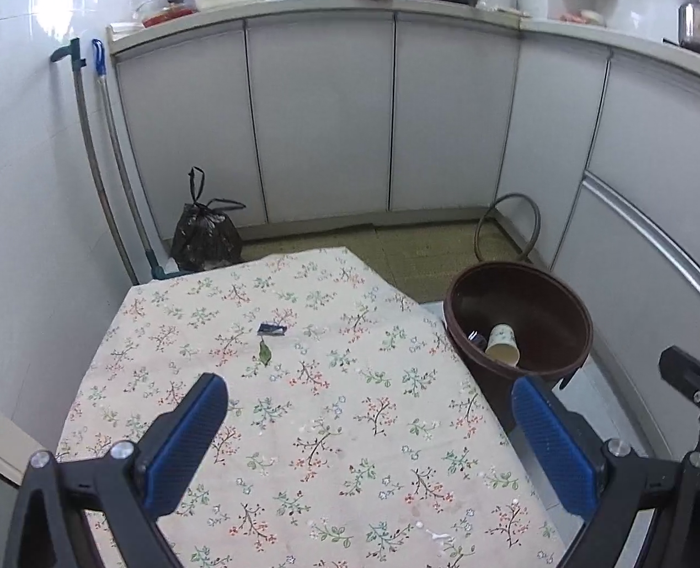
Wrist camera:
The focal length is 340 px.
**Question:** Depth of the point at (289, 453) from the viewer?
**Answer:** ~36.5 centimeters

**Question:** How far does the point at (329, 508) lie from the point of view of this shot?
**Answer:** ~31.3 centimeters

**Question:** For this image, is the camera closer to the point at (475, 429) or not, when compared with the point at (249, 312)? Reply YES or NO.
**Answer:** YES

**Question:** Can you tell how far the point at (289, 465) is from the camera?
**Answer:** ~35.4 centimeters

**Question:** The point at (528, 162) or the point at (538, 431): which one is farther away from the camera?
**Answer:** the point at (528, 162)

